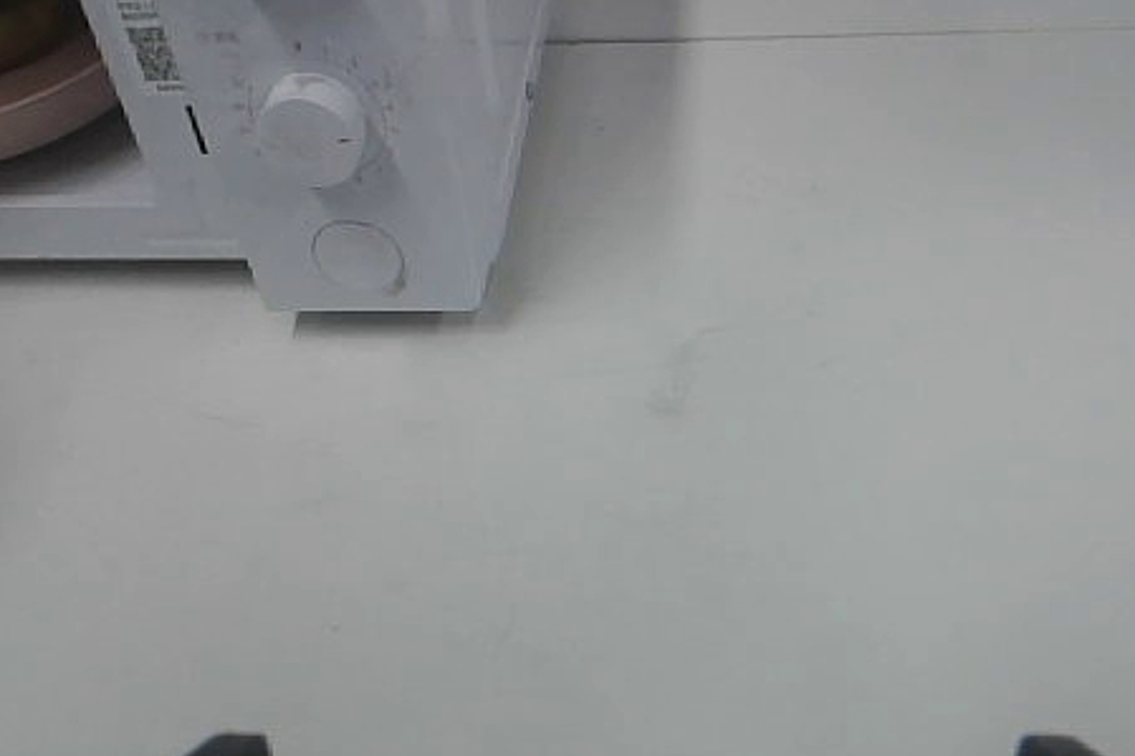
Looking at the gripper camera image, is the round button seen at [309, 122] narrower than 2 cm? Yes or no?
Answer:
No.
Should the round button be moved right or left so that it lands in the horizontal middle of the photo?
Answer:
Right.
